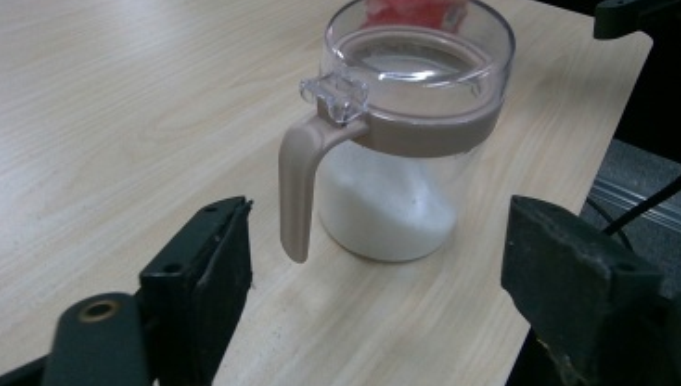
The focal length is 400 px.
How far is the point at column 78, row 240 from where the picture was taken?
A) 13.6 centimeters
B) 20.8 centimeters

B) 20.8 centimeters

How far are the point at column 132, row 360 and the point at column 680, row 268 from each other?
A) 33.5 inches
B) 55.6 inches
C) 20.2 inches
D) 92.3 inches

B) 55.6 inches

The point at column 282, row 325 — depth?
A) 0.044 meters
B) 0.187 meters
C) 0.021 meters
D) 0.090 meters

B) 0.187 meters

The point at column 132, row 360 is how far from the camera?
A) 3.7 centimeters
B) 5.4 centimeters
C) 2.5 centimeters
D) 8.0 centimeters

B) 5.4 centimeters

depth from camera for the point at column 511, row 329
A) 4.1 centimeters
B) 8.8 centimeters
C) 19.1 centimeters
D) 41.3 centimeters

C) 19.1 centimeters

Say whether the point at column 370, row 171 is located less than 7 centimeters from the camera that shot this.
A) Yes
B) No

B) No

